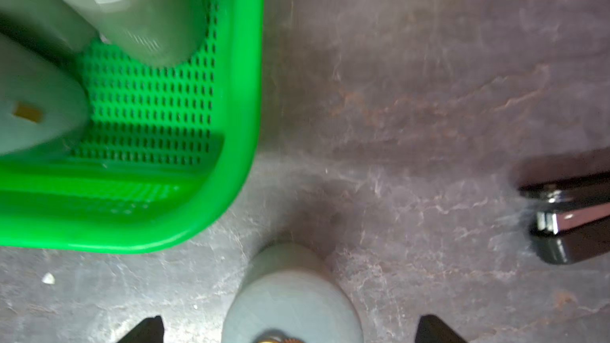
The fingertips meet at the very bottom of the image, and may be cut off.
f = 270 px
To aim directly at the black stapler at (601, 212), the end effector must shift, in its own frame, down.
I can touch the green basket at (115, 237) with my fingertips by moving 9 cm left, 0 cm up and 5 cm forward.
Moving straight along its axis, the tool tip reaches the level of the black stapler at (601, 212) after 13 cm.
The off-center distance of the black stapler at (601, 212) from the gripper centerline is 26 cm right.
